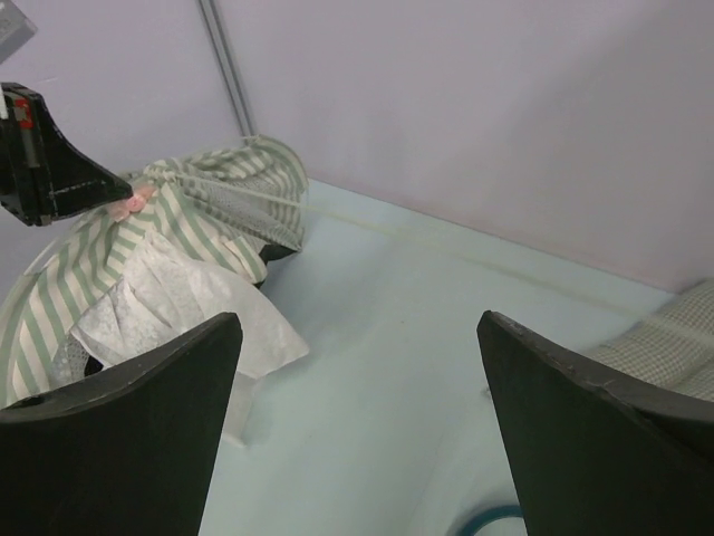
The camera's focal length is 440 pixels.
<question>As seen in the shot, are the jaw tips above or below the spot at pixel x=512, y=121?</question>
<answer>Below.</answer>
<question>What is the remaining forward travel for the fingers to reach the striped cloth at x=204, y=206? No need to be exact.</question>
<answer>Approximately 26 centimetres.</answer>
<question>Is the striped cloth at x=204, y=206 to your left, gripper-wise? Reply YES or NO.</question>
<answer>YES.</answer>
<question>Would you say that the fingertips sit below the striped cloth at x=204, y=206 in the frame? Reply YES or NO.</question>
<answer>YES.</answer>
